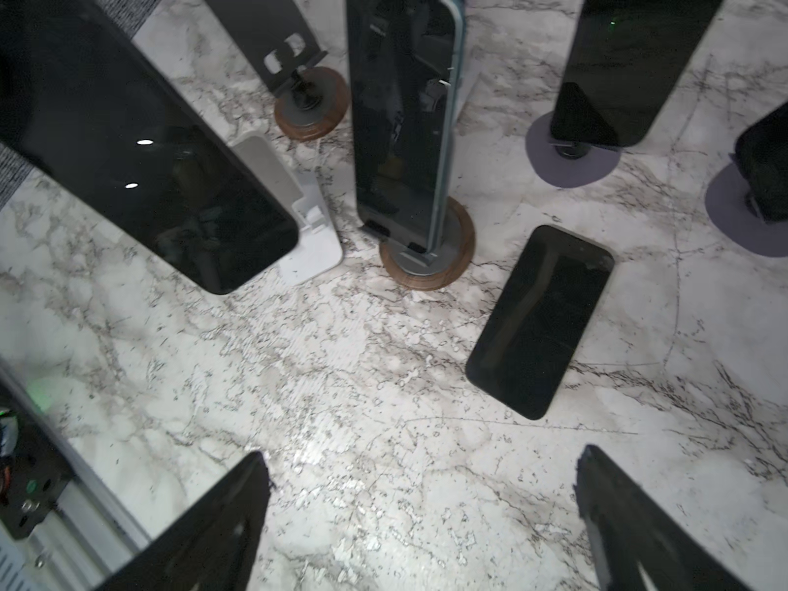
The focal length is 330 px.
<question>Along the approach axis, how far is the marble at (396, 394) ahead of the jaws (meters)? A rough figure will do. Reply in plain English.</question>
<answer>Counting only the direction the gripper points, the marble at (396, 394) is ahead of the jaw tips by 0.16 meters.</answer>
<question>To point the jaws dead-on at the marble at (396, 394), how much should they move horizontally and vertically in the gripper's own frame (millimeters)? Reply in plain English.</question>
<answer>In the end effector's frame, pointing the fingers straight at the marble at (396, 394) calls for a shift of 11 millimeters to the left and 125 millimeters down.</answer>
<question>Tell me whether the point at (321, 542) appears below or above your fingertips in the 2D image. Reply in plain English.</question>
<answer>In the 2D image, the point at (321, 542) is below the fingertips.</answer>
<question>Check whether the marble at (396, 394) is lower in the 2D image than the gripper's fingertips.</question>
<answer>No.</answer>
